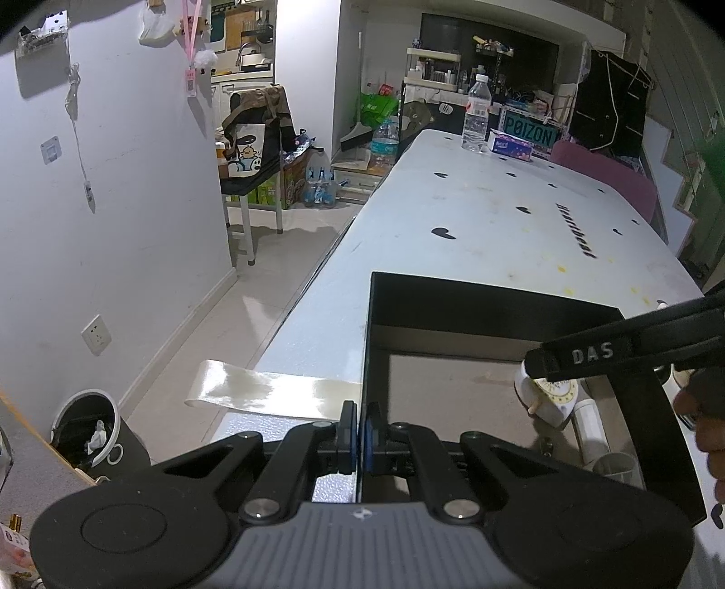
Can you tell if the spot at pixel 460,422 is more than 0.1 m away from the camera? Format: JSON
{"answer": true}
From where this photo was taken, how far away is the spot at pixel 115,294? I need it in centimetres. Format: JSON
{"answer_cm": 79.5}
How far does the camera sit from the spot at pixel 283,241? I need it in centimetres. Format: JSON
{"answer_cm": 175.0}
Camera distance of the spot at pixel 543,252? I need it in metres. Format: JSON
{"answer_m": 0.399}
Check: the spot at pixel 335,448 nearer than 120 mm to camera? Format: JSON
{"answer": true}
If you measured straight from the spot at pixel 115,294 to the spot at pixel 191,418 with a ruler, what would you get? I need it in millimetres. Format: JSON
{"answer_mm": 458}
